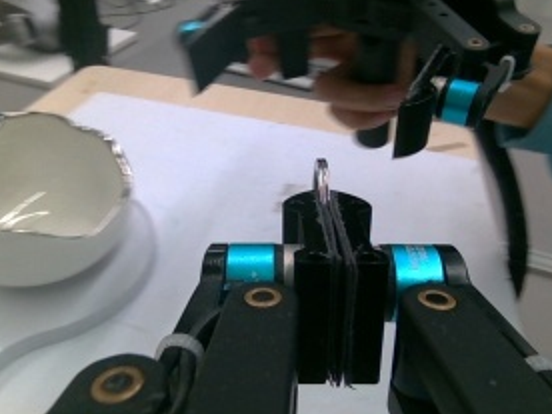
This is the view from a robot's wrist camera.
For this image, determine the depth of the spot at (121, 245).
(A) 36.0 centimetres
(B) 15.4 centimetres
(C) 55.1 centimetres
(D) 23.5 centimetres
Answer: (A)
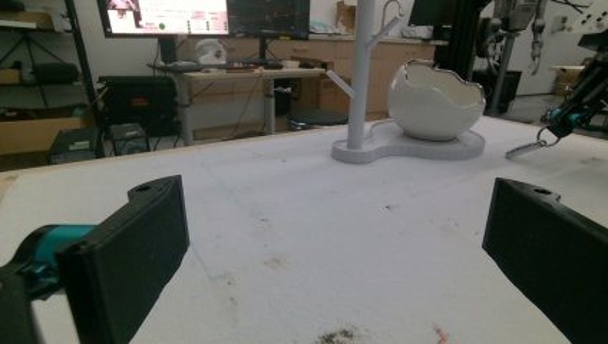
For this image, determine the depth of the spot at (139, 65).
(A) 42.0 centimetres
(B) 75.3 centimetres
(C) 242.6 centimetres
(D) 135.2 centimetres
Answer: (C)
